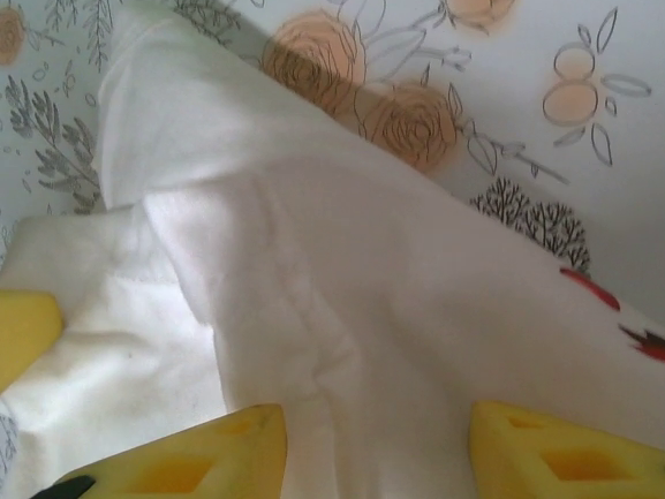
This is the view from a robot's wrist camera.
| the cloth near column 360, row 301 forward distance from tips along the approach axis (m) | 0.019 |
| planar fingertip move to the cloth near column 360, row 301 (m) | 0.004 left; 0.018 up |
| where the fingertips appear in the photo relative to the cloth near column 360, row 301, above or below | below |
